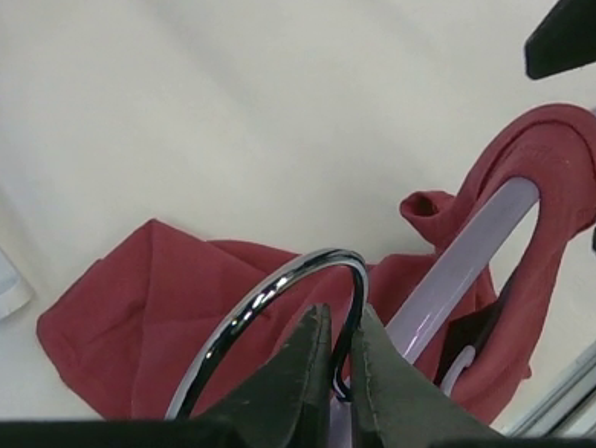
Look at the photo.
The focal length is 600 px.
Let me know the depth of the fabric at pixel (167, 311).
15.5in
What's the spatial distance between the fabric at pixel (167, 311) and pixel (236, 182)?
4.9in
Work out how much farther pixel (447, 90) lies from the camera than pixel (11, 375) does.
5.4in
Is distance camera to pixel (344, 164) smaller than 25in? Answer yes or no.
Yes
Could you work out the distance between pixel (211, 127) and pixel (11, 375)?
9.2in
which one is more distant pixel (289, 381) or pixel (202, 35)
Pixel (202, 35)
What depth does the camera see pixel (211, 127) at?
19.5in
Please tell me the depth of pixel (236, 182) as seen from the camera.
18.6in
